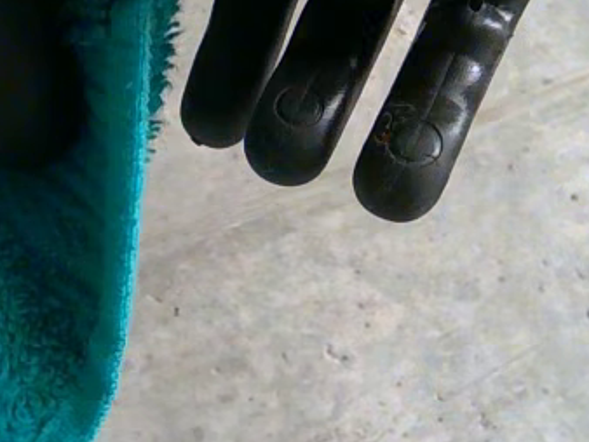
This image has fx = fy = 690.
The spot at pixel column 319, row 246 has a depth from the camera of 77.4 centimeters.
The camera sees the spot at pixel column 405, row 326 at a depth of 76.5 centimeters.
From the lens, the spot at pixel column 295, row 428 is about 72.7 centimeters away.
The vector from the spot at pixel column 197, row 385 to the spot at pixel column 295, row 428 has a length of 11.0 centimeters.
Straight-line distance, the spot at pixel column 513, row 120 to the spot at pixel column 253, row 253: 33.9 centimeters.
